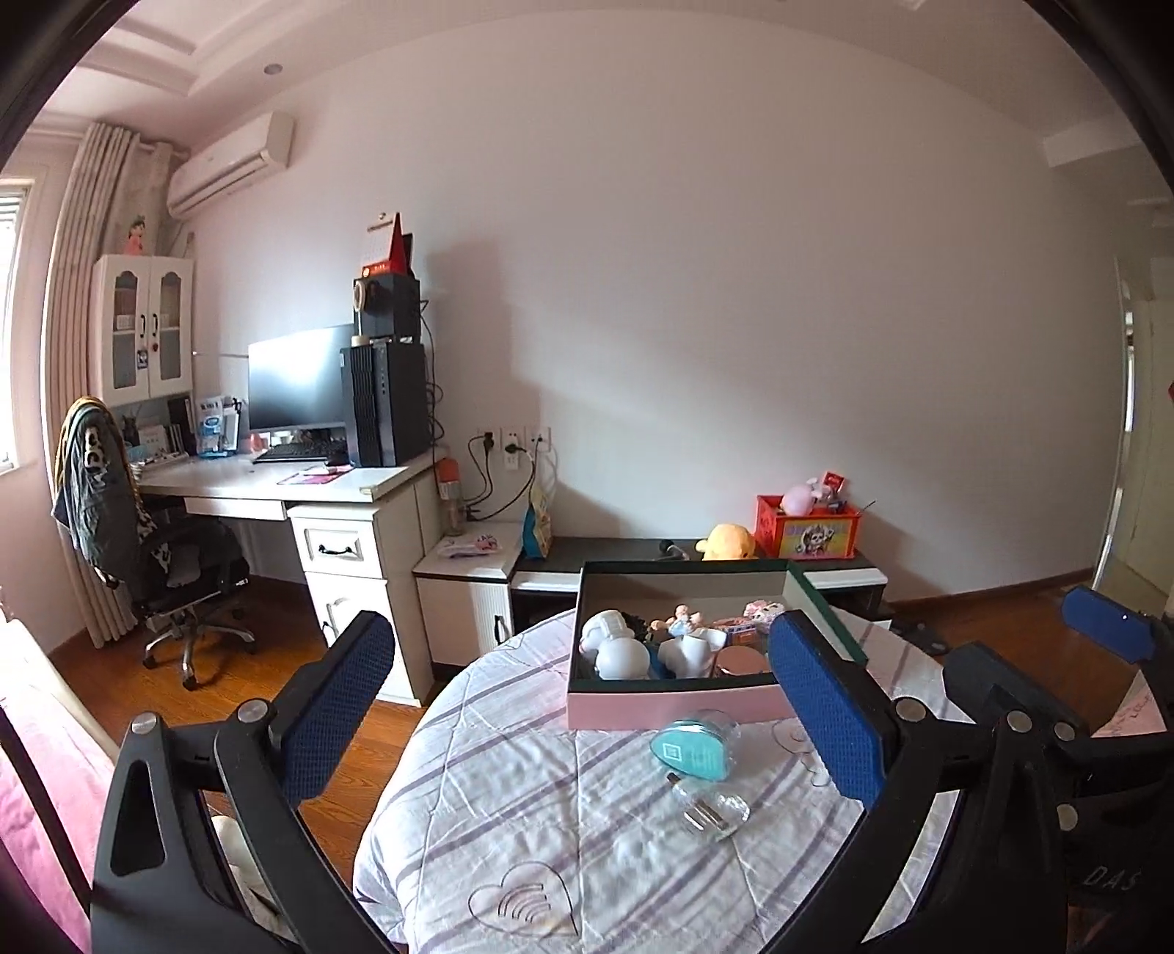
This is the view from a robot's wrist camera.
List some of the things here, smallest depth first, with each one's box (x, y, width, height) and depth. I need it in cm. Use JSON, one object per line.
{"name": "clear glass bottle", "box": [666, 772, 85, 70], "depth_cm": 25.1}
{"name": "teal container", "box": [650, 710, 90, 72], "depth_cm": 28.5}
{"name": "white figurine", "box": [596, 637, 54, 43], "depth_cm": 35.3}
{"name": "white figurine", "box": [658, 627, 69, 51], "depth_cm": 36.3}
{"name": "white figurine", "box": [580, 609, 55, 59], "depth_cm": 37.2}
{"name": "pink and green box", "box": [566, 560, 301, 170], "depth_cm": 55.6}
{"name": "white desk", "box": [138, 453, 303, 254], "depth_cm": 105.5}
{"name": "black computer tower", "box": [342, 340, 89, 127], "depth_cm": 116.0}
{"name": "yellow plush toy", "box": [696, 524, 60, 37], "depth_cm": 124.6}
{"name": "red toy box", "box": [754, 495, 107, 66], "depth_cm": 128.3}
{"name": "computer monitor", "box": [248, 324, 106, 108], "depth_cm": 136.9}
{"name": "black keyboard", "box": [254, 442, 93, 21], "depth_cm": 137.3}
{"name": "clear glass bottle", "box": [436, 458, 30, 78], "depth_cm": 143.4}

